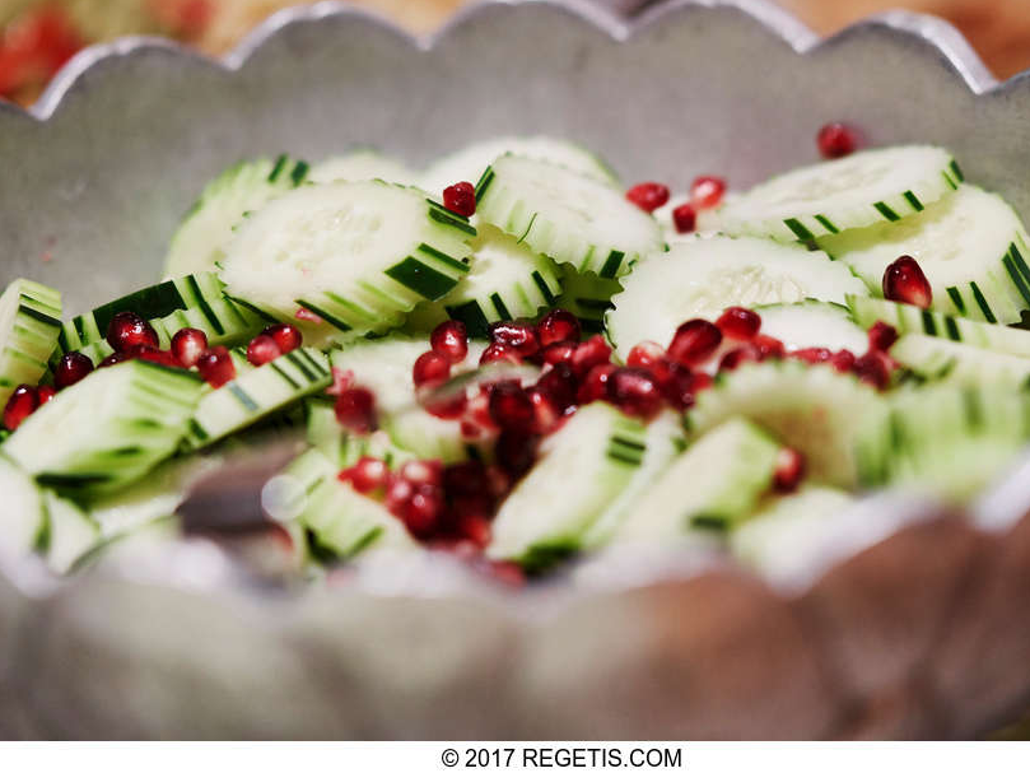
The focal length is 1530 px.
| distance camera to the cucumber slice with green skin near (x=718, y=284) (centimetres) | 30.6 |
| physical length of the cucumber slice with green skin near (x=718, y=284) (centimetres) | 4.8 |
